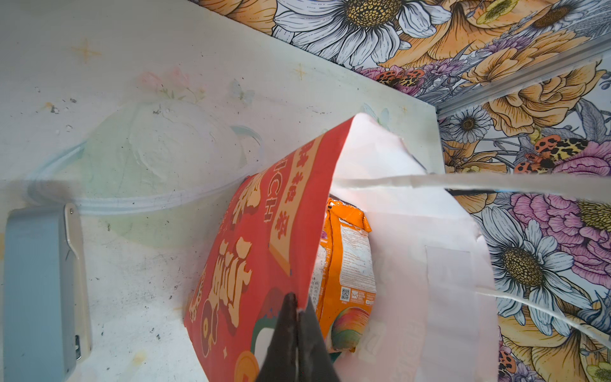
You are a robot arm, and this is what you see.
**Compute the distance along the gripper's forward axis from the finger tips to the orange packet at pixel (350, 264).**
It's 10.4 cm.

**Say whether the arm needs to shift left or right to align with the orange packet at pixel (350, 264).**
I'd say right.

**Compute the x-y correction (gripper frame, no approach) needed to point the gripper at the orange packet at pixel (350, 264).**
The gripper should go 5.6 cm to the right and 8.4 cm down.

